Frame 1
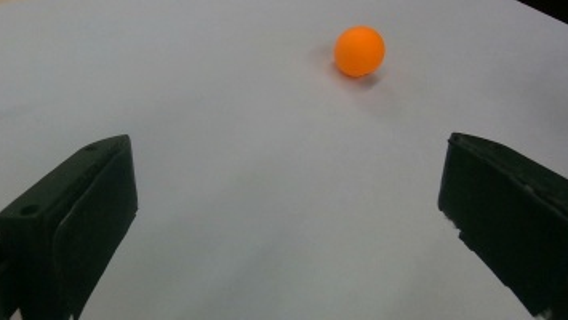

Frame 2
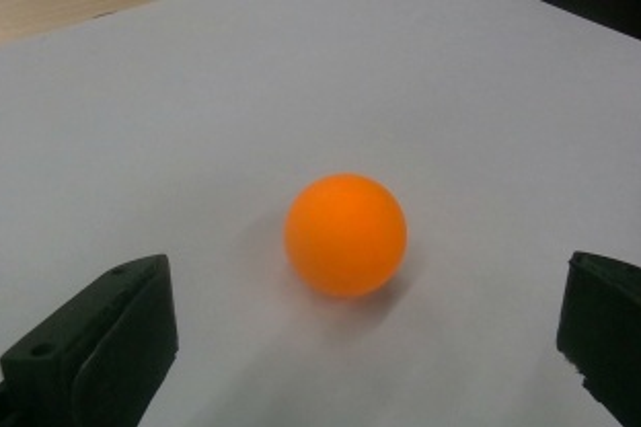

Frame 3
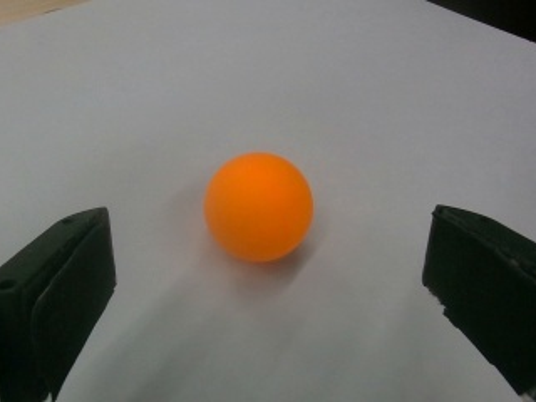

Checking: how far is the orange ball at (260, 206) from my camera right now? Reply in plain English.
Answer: Estimated at 4.7 inches.
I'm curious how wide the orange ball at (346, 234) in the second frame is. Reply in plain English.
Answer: 1.5 inches, roughly.
